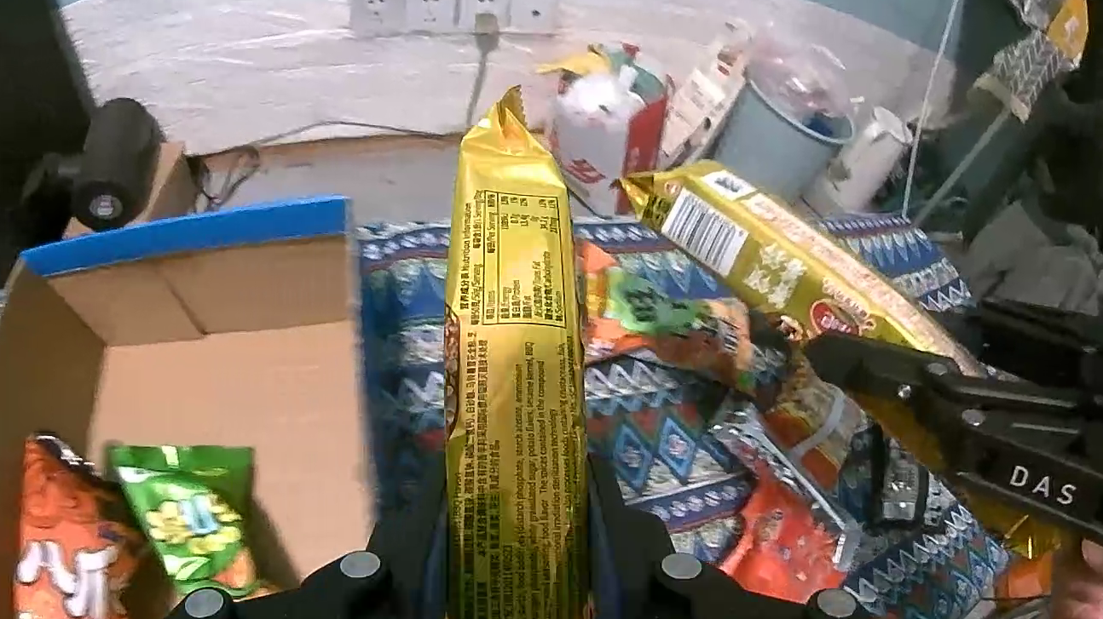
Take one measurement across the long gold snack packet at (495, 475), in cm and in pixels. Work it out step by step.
Physical span ≈ 2.7 cm
Edge pixels: (447, 475), (584, 475)
Span in the image = 584 - 447 = 137 px
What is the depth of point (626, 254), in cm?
38.9
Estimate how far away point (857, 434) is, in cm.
36.5
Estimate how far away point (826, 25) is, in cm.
79.8
